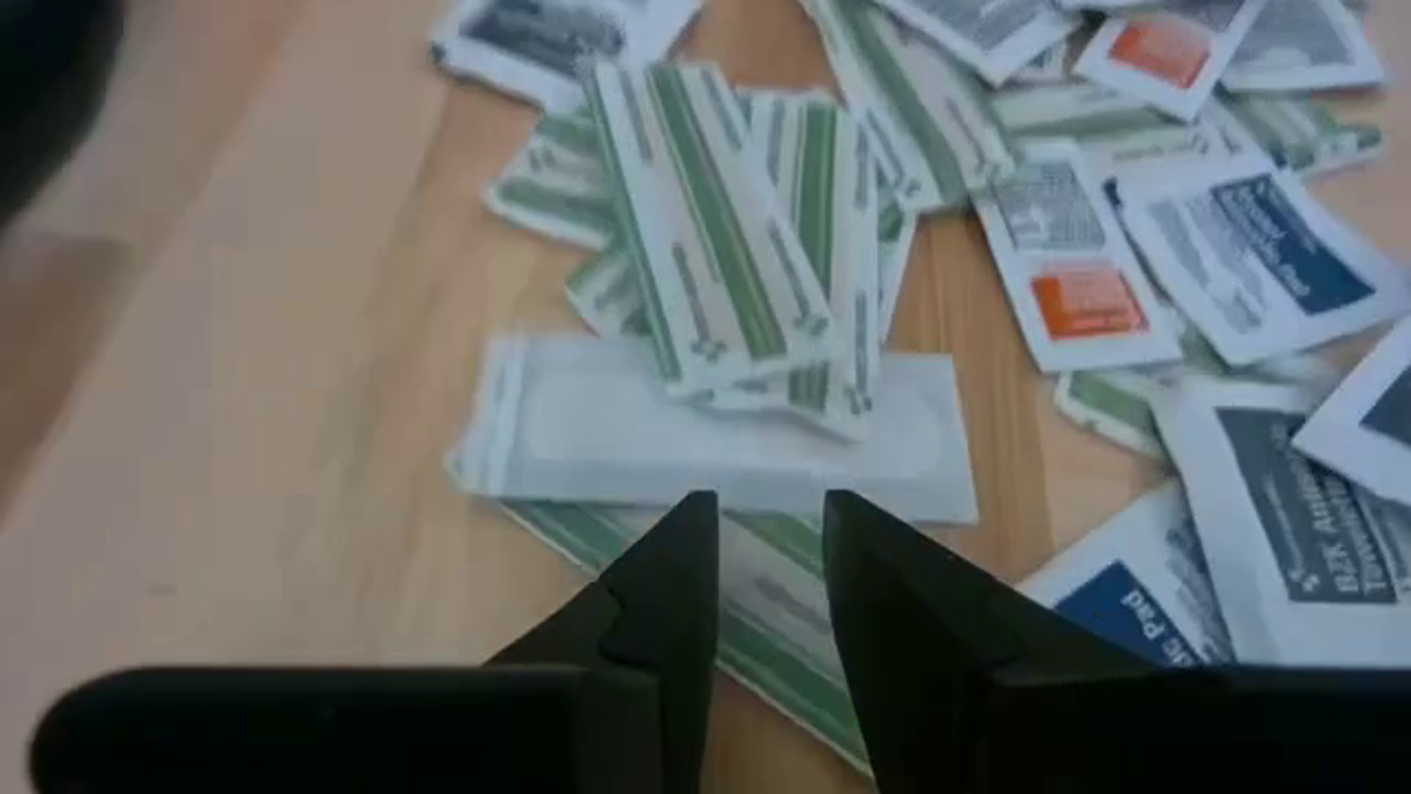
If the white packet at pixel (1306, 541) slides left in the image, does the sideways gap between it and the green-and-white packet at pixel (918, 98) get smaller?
yes
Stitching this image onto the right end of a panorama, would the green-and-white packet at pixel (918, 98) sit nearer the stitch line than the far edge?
no
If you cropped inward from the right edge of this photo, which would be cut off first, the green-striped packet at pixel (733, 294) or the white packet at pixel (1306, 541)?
the white packet
